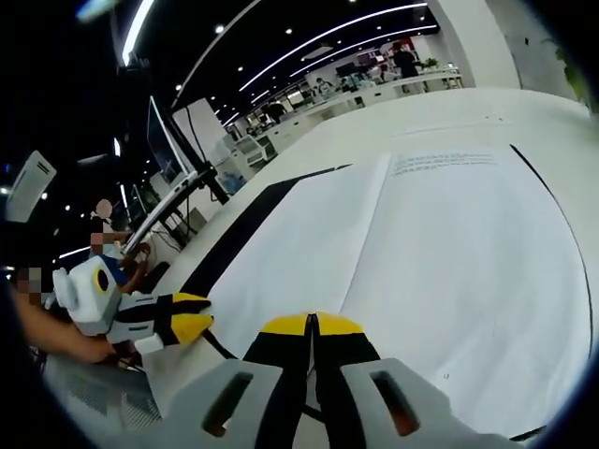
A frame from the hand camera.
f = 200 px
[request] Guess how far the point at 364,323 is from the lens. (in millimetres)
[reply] Somewhere near 104mm.
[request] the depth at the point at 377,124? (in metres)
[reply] It's roughly 0.45m from the lens.
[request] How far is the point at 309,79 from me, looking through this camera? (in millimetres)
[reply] Estimated at 4634mm.
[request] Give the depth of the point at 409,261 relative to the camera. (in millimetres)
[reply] About 119mm.
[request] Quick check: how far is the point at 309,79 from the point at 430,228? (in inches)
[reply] That's roughly 250in.
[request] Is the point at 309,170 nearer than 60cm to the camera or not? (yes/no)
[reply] Yes
